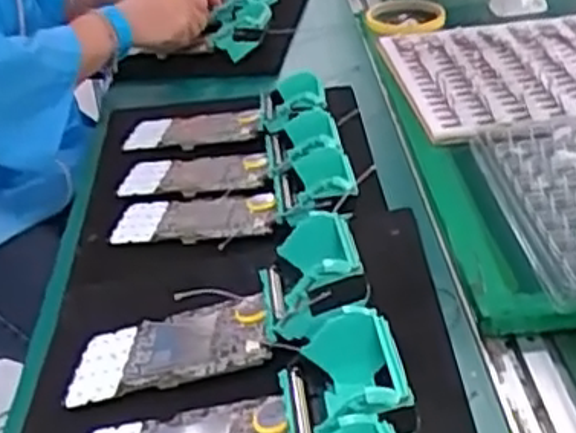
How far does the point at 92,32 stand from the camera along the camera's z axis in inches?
36.19

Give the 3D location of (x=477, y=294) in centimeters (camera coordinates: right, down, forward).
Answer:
(12.3, 5.1, 56.7)

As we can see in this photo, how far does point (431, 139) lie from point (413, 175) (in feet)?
0.12

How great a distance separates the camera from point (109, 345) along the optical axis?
0.53m

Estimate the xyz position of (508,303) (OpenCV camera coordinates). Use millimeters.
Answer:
(139, 55, 554)

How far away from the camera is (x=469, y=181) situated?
0.69 meters

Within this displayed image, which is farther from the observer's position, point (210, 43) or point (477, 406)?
point (210, 43)

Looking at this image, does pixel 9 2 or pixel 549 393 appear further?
pixel 9 2

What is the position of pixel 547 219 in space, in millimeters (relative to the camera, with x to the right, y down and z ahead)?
(180, 2, 609)

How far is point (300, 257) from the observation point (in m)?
0.50

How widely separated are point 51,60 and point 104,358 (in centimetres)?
42.3

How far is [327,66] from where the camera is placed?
1067 mm

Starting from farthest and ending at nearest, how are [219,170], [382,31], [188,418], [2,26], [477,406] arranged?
[382,31]
[2,26]
[219,170]
[477,406]
[188,418]

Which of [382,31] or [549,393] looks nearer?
[549,393]

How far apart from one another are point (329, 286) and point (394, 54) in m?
0.54

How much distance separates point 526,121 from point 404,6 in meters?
0.36

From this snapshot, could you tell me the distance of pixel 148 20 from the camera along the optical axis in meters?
1.03

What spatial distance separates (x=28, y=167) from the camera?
0.90 metres

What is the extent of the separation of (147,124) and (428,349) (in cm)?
48.6

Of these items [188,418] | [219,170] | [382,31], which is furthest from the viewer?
[382,31]

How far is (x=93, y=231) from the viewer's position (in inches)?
27.04

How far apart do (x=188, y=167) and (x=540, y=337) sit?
35.6 cm

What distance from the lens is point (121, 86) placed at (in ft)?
3.34
